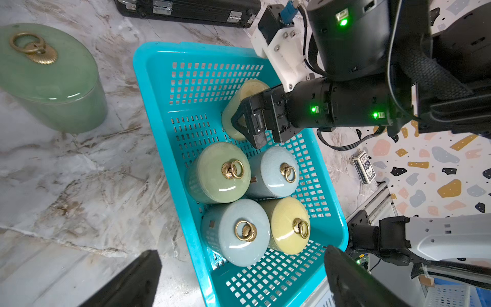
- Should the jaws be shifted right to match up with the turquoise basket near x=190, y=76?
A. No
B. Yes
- A
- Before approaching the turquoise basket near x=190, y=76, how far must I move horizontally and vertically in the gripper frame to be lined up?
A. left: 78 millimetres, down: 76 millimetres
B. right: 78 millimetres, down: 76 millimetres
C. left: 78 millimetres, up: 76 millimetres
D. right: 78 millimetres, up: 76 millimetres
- C
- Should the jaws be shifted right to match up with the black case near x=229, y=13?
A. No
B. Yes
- A
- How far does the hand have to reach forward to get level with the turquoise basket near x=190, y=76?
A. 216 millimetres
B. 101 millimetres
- A
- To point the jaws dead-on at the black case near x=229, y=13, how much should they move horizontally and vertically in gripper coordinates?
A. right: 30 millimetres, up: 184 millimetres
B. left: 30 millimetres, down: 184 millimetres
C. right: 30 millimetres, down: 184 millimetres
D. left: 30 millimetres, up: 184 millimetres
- D
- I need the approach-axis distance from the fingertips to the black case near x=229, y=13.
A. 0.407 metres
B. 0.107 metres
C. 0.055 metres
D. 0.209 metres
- A
